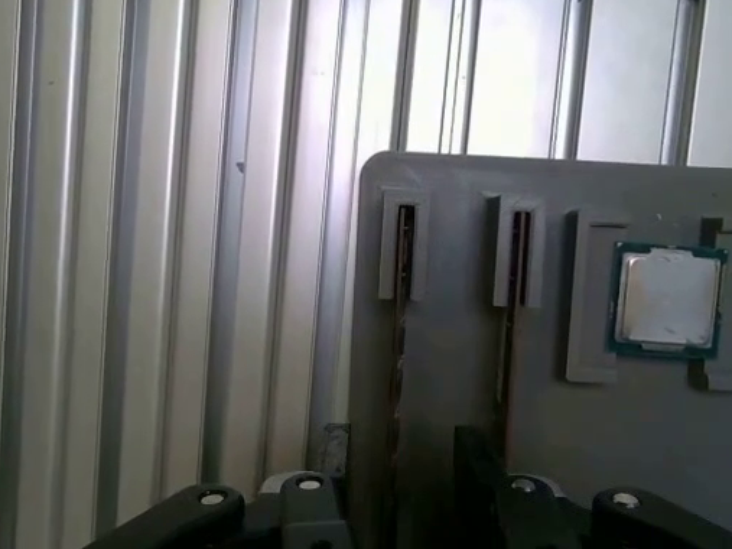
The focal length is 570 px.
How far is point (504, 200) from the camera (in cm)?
18.3
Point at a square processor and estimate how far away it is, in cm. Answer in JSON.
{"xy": [666, 285], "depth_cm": 18.5}
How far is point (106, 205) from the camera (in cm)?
21.2
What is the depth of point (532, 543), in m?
0.091
